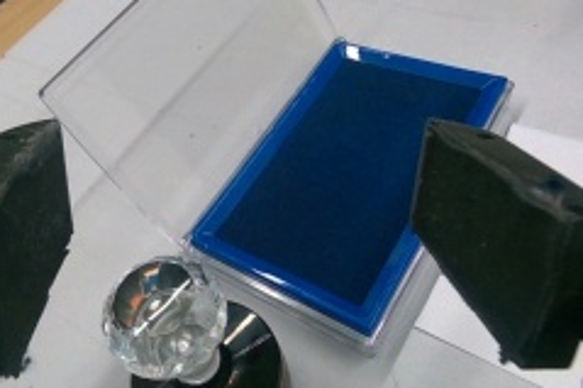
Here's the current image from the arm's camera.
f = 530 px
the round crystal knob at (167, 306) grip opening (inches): 1.3
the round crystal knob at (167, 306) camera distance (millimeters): 140
